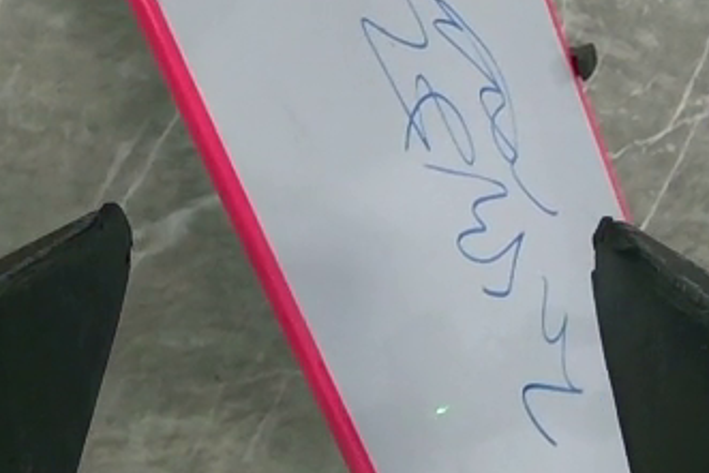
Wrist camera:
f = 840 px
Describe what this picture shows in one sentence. A whiteboard with a pinkish-red frame and blue handwritten scribbles lies on a grey marbled surface between two dark gripper fingers.
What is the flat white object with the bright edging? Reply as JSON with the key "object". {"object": "whiteboard"}
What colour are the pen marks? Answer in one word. Blue
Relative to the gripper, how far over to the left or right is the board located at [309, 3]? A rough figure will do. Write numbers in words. Two centimetres left.
